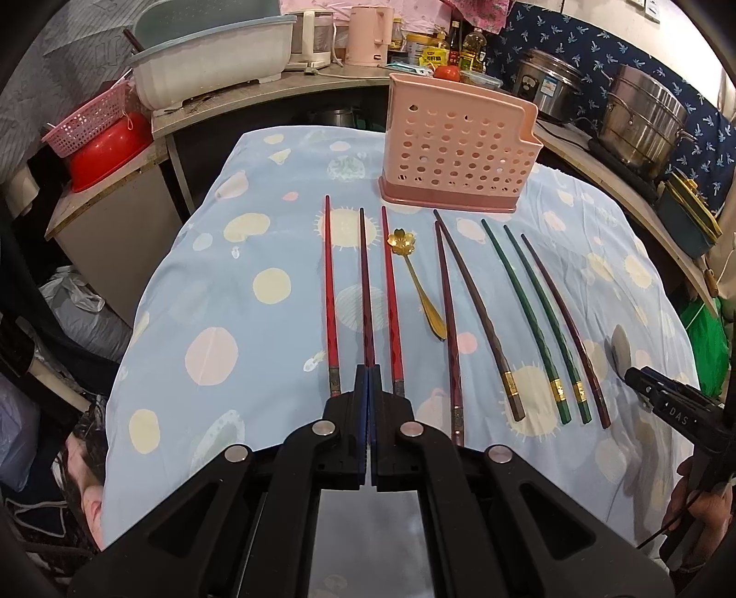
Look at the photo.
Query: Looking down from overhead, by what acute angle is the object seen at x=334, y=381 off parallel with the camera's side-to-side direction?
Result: 83 deg.
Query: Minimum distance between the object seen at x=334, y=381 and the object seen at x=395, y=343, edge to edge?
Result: 4 cm.
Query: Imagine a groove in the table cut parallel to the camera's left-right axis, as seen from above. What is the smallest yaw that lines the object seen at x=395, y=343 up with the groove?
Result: 89 deg.
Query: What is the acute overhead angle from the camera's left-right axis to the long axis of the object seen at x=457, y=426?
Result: 85 deg.
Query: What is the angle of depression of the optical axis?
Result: 54 deg.
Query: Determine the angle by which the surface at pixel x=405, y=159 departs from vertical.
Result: 2 deg.
